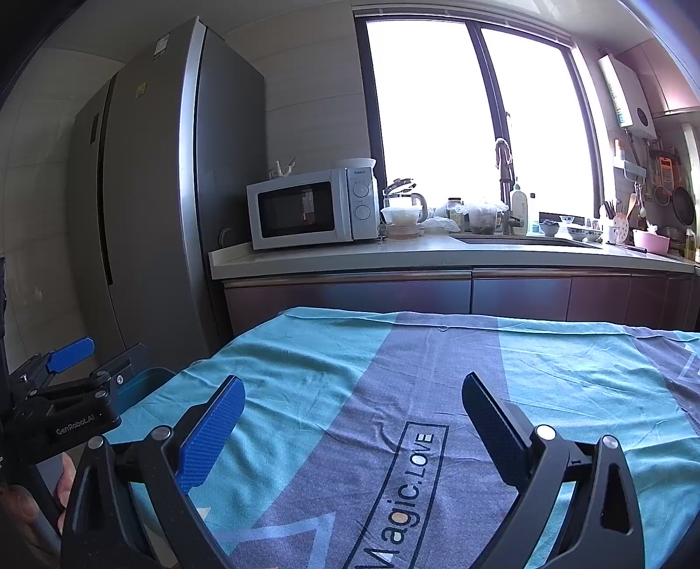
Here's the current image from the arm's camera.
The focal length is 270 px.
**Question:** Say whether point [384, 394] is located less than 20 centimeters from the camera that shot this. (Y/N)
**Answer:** N

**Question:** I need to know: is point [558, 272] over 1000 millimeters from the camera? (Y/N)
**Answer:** N

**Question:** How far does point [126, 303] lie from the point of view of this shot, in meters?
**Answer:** 0.749 meters

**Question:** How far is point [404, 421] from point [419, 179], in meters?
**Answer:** 1.241 meters

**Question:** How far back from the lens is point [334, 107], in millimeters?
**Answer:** 1035 millimeters

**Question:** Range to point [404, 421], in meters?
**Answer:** 0.228 meters

